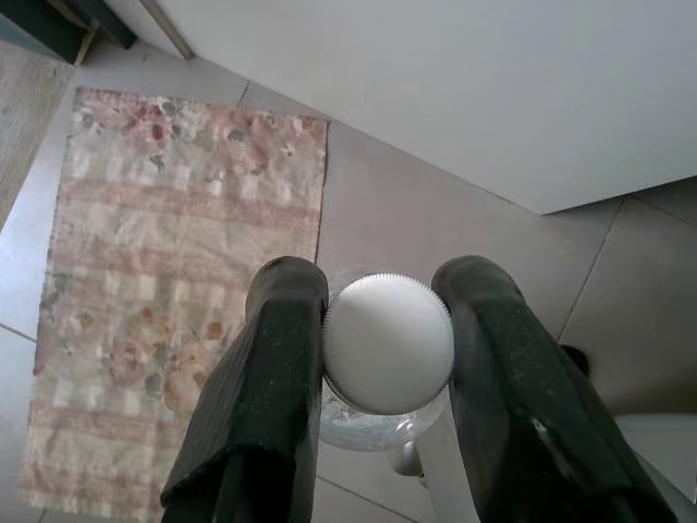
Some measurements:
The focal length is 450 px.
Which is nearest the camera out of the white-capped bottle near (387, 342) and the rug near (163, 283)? the white-capped bottle
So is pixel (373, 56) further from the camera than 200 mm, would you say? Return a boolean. true
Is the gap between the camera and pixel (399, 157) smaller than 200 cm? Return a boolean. true
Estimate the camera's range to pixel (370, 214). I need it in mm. approximately 659 mm
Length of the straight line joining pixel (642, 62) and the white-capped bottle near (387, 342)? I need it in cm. approximately 27.9 cm
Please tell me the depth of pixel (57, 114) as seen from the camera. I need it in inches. approximately 26.2 in
